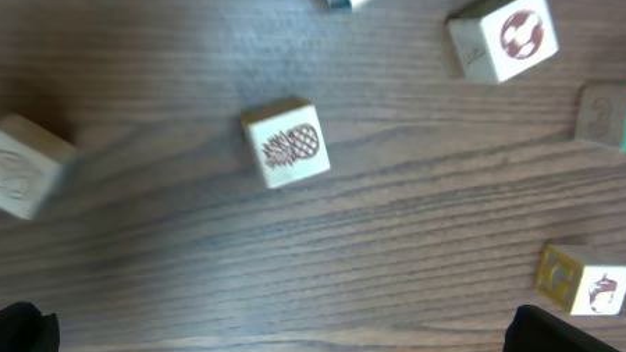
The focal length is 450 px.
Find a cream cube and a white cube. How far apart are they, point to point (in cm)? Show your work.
Cream cube: at (583, 281), depth: about 24.2 cm
White cube: at (502, 31), depth: about 19.6 cm
Gap across the image: about 13.9 cm
Depth gap = 24.2 - 19.6 = 4.6 cm
Total distance = sqrt(gap across the image^2 + depth gap^2) = sqrt(13.9^2 + 4.6^2) = 14.6 cm
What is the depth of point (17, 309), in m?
0.090
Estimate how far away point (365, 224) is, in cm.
24.6
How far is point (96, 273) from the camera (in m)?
0.230
